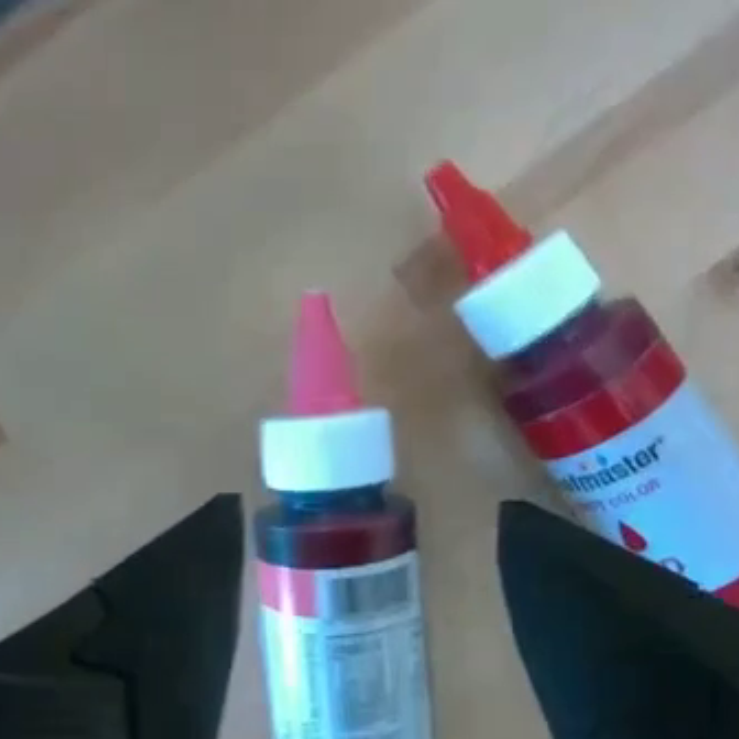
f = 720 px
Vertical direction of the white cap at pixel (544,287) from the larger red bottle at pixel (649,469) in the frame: up
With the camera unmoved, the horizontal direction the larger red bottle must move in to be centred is left.
